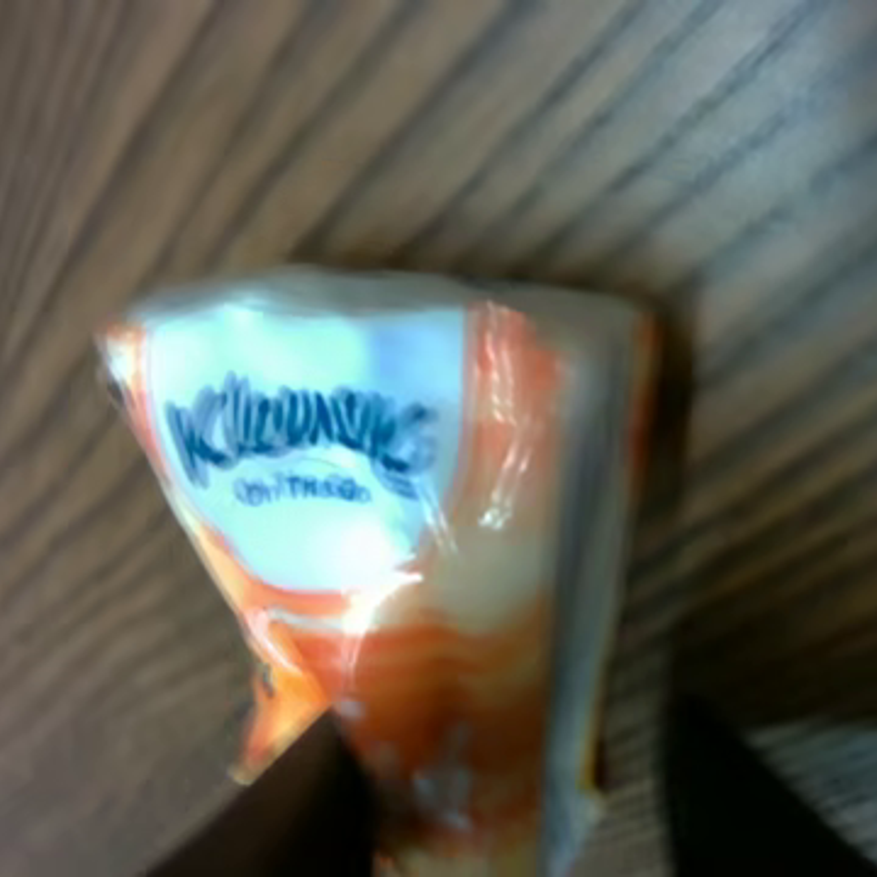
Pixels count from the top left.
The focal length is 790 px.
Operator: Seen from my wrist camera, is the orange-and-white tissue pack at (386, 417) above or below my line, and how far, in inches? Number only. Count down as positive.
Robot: -1.7
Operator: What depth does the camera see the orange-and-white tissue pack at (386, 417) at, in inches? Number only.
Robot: 2.7
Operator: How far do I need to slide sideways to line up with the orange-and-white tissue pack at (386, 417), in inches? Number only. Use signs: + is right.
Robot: -0.5
